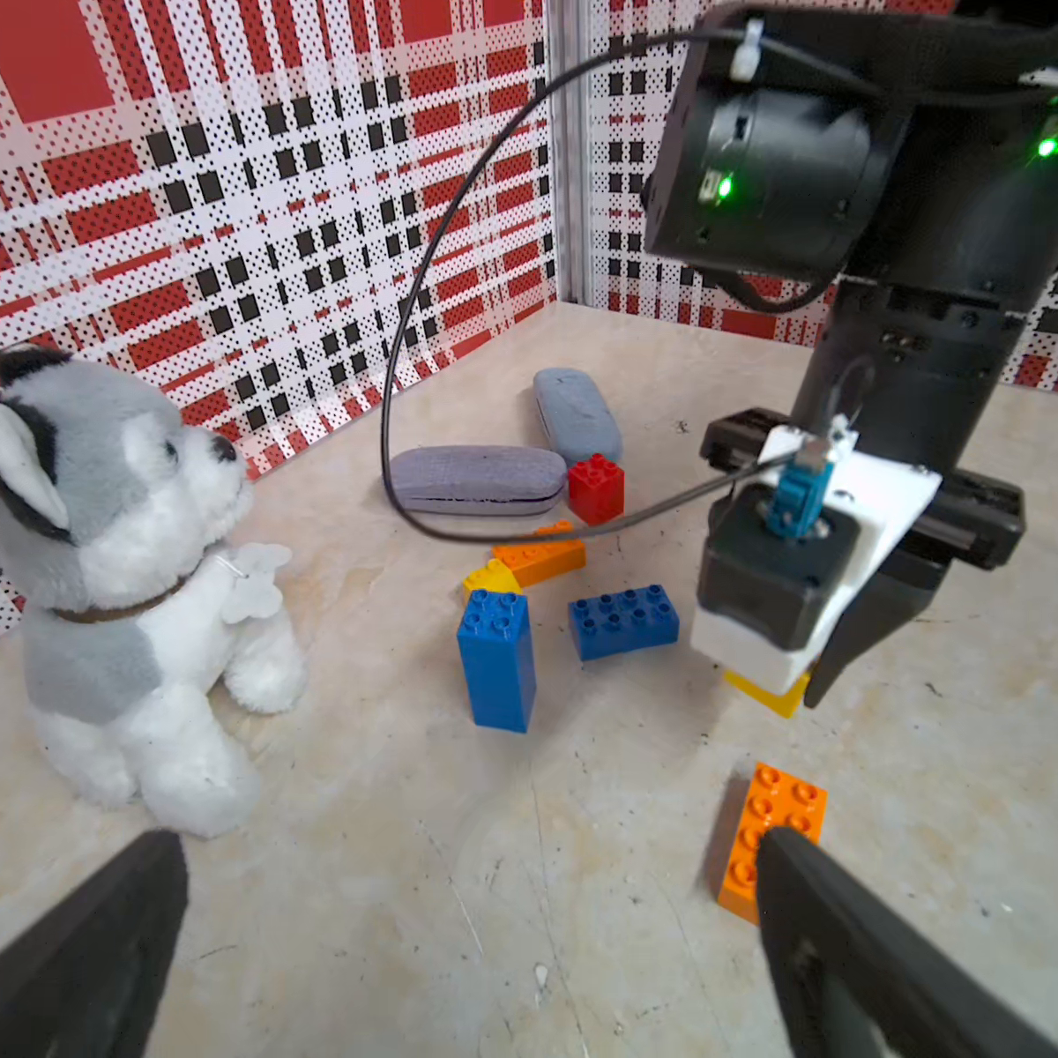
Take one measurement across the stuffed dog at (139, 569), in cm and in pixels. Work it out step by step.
Physical size ≈ 23.8 cm
Edge pixels: (72, 360), (223, 832)
Size in pixels = √((223 - 72)² + (832 - 360)²) = 496 px
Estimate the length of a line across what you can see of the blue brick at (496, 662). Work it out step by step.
Physical size ≈ 8.1 cm
Edge pixels: (489, 591), (504, 729)
Size in pixels = √((504 - 489)² + (729 - 591)²) = 139 px
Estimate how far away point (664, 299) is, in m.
0.814
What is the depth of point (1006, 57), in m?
0.160
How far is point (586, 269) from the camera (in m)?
0.873
